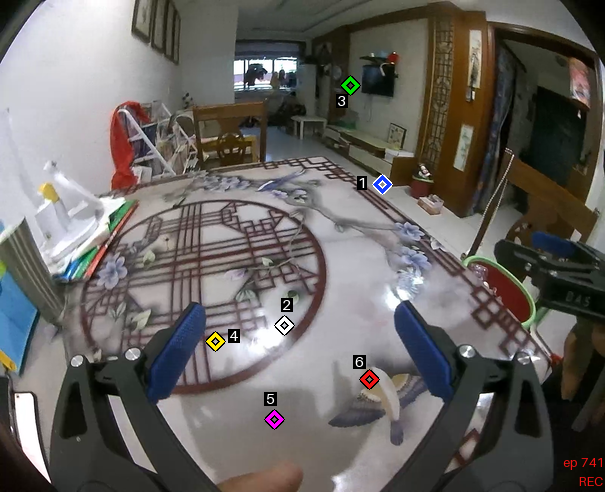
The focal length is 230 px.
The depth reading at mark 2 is 26 centimeters.
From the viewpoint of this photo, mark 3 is 334 centimeters away.
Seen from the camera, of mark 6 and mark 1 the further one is mark 1.
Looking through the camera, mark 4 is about 24 centimeters away.
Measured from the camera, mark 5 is 17 centimeters away.
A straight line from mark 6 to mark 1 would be 270 centimeters long.
